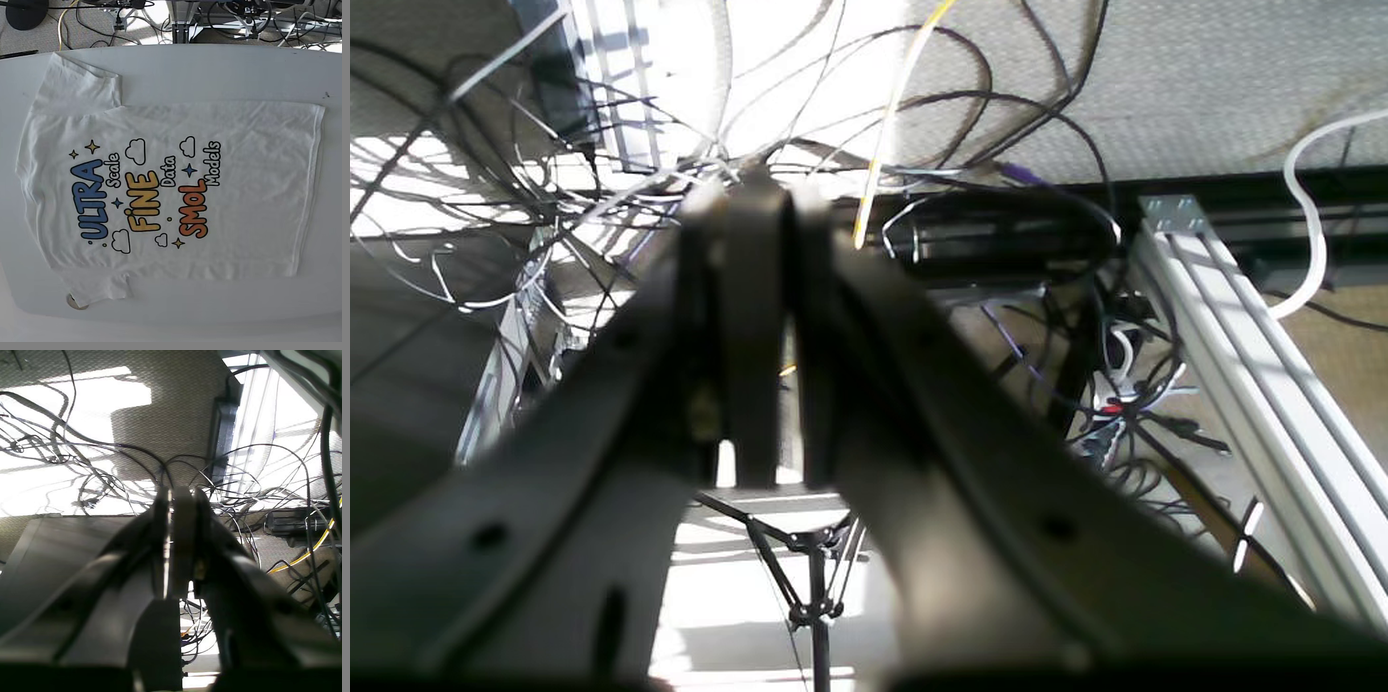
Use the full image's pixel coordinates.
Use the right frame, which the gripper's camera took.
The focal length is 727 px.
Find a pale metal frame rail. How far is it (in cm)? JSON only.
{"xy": [1239, 350], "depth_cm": 61.3}
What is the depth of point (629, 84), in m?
0.66
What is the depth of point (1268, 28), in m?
0.67
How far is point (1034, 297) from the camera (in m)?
0.84
